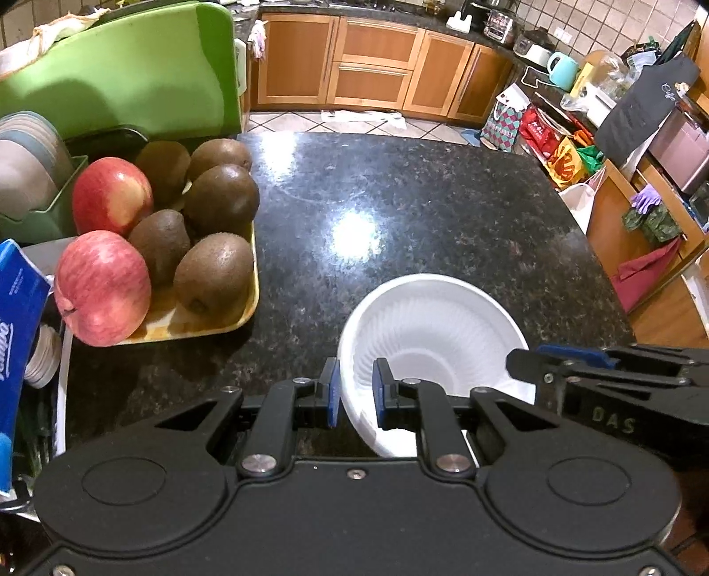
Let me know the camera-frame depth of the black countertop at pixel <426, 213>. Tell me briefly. Approximately 0.355 meters.
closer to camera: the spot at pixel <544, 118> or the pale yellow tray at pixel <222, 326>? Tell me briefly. That would be the pale yellow tray at pixel <222, 326>.
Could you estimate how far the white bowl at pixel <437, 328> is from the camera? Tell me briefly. 0.237 meters from the camera.
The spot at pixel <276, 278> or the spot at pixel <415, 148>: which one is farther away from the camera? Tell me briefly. The more distant is the spot at pixel <415, 148>.
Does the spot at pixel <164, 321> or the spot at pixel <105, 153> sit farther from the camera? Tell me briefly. the spot at pixel <105, 153>
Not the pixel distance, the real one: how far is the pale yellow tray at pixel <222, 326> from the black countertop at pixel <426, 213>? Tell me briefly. 0.242 meters or so.
